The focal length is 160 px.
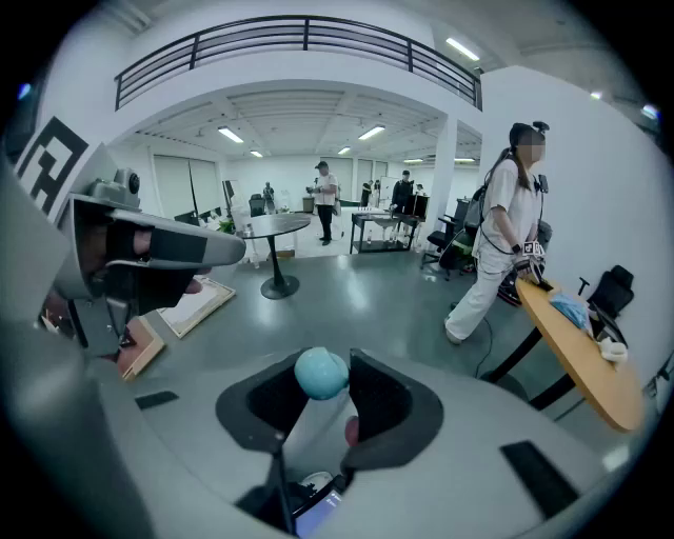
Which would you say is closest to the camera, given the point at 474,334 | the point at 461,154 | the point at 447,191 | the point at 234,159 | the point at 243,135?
the point at 474,334

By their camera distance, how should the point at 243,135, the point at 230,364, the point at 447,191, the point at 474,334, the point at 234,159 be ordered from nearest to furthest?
1. the point at 230,364
2. the point at 474,334
3. the point at 447,191
4. the point at 243,135
5. the point at 234,159

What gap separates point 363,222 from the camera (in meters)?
2.17

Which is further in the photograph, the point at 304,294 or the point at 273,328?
the point at 304,294

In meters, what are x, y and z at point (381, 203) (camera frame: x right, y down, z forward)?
(1.649, -2.412, 5.512)

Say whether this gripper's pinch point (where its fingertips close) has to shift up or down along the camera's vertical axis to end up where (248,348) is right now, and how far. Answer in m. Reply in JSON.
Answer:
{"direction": "down", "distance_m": 0.524}

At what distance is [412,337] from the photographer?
1132 millimetres

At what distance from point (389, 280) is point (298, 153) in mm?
5680

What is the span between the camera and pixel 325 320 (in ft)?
4.19

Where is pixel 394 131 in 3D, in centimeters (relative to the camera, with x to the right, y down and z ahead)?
(145.3, -349.8, 315.7)

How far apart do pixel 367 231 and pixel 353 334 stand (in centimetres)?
192.1

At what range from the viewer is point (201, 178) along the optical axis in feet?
12.04

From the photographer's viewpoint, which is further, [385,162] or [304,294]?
[385,162]

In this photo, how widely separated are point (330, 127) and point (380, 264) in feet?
10.96

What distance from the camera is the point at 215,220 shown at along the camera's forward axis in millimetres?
4657

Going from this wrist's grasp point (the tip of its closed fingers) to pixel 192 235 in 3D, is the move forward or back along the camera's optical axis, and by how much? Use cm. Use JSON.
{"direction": "back", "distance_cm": 1.9}

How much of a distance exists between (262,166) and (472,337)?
698.5cm

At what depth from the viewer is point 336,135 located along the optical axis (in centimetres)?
358.5

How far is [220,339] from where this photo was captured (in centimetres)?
102.5

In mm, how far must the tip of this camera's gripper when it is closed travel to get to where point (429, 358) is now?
1229

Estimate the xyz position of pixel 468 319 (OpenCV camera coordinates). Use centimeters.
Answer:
(94.5, 36.4, 93.0)

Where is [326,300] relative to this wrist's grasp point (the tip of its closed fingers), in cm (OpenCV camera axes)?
(-8.8, 24.7, 138.8)

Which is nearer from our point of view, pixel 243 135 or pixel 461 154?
pixel 243 135

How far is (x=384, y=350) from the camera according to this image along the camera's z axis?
3.425 ft

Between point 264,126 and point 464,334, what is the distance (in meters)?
4.97

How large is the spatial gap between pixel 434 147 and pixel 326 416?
6.35m

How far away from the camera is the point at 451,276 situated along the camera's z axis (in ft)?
6.20
